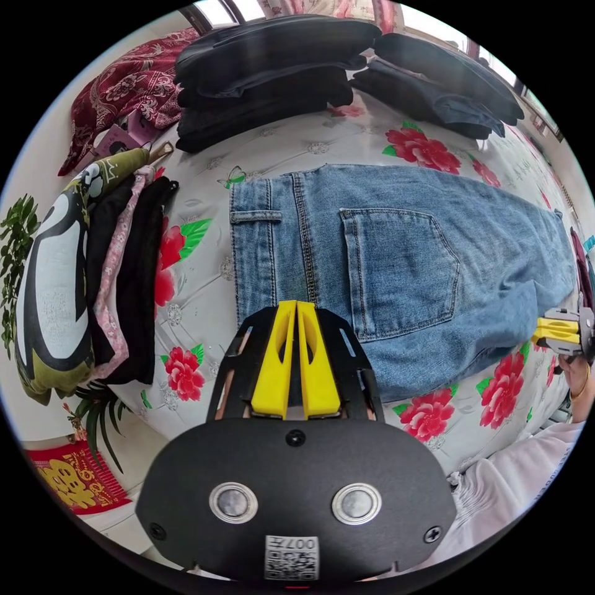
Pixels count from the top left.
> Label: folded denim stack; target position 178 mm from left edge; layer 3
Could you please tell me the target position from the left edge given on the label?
178 mm
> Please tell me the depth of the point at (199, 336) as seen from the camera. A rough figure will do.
22 cm
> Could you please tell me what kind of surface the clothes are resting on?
A flat surface with a floral cover
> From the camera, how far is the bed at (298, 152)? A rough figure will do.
23 cm
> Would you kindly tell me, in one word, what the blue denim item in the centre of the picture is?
Jeans
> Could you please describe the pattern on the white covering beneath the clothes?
It has red flowers with green leaves on a white background.
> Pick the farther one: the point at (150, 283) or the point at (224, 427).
the point at (150, 283)
